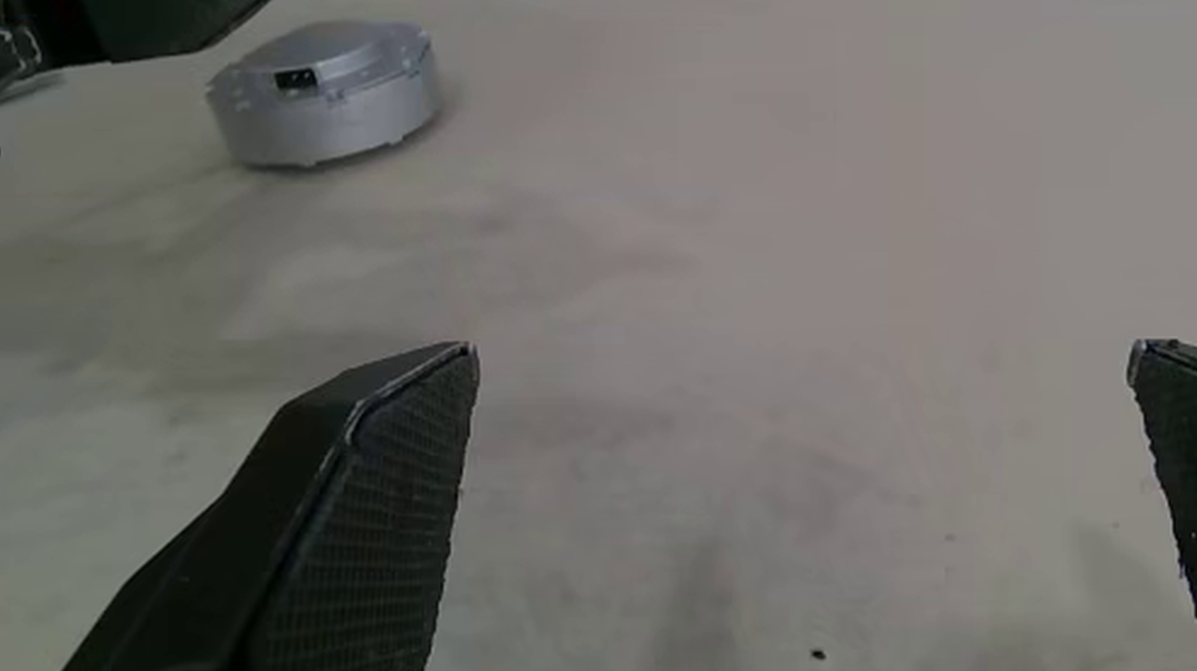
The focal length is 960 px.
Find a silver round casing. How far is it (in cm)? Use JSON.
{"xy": [325, 93], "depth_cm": 37.9}
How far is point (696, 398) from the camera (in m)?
0.242
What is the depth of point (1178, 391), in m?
0.093
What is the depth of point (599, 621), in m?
0.188
